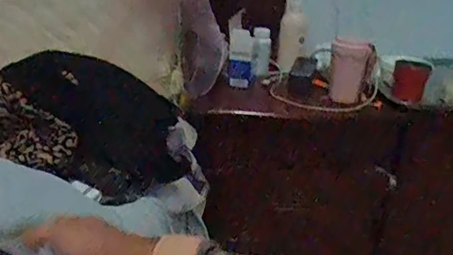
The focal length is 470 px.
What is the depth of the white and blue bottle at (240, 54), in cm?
110.1
